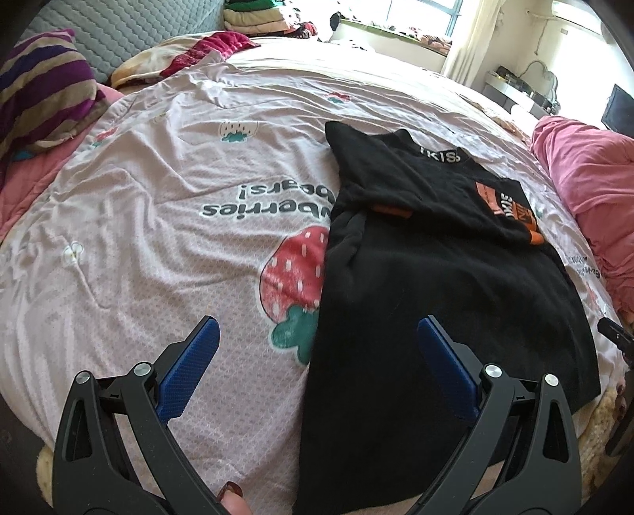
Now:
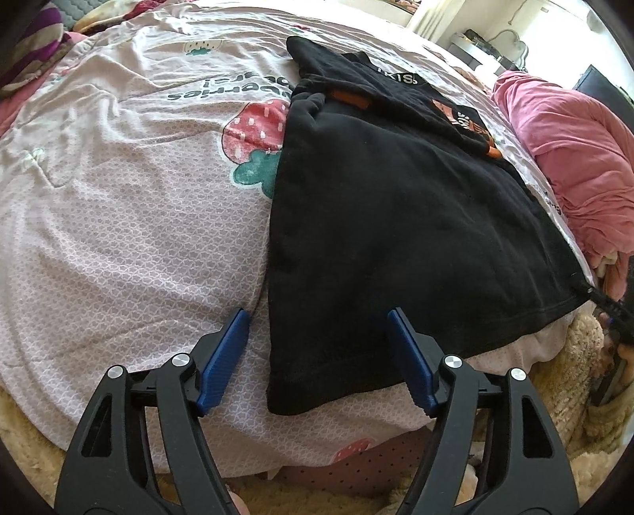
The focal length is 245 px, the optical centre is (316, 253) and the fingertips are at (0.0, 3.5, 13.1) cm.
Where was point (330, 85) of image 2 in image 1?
[370, 201]
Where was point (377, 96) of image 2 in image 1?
[419, 208]
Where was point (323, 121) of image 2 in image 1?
[361, 276]
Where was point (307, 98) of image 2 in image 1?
[346, 230]
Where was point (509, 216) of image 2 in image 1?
[543, 326]
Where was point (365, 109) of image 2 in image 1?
[407, 219]
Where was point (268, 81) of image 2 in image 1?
[306, 193]
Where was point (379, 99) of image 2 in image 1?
[421, 211]
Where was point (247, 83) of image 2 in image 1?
[284, 199]
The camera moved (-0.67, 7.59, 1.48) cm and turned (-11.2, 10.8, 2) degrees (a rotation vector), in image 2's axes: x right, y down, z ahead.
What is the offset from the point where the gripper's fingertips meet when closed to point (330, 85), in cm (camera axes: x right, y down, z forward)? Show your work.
In image 1: (370, 201)
Lens distortion: too large to triangulate
Depth by eye ≈ 20.9 cm
Right of the camera ≈ 1.5 cm
Down from the camera ≈ -17.3 cm
From the fingertips = (right, down, depth) - fingertips = (1.5, -17.3, 20.9) - (0.0, 3.5, 13.1) = (1.5, -20.8, 7.8) cm
Between the fingers? no
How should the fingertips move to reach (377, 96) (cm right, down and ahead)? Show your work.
In image 1: (419, 208)
Lens distortion: too large to triangulate
Depth by eye ≈ 22.2 cm
Right of the camera ≈ 6.7 cm
Down from the camera ≈ -17.1 cm
From the fingertips = (right, down, depth) - fingertips = (6.7, -17.1, 22.2) - (0.0, 3.5, 13.1) = (6.7, -20.6, 9.1) cm
Between the fingers? no
